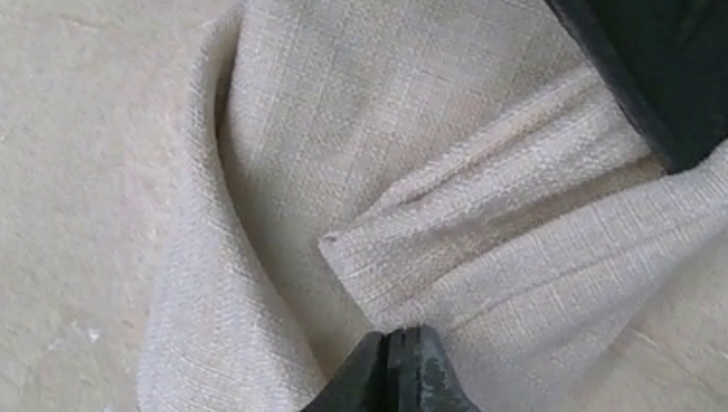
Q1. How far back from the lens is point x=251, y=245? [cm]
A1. about 17.1 cm

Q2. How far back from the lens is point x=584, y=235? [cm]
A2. about 15.5 cm

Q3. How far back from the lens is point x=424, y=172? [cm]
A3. about 17.1 cm

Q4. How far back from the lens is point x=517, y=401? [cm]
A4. about 17.7 cm

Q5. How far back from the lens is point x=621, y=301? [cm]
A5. about 16.1 cm

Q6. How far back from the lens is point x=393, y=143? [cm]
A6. about 17.2 cm

